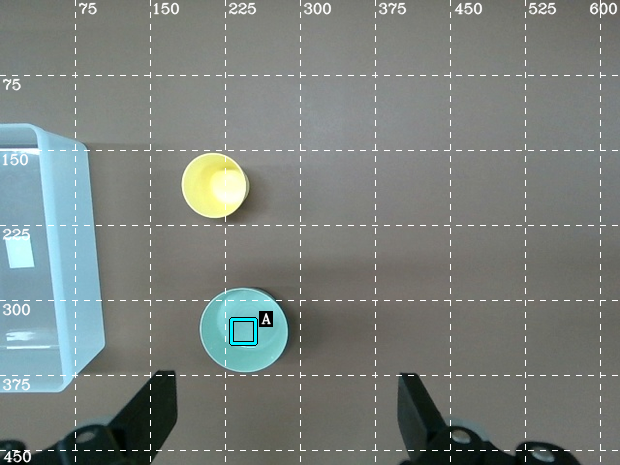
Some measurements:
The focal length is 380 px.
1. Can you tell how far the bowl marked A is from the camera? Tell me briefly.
It's 21.9 inches away.
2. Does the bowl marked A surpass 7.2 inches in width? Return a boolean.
False
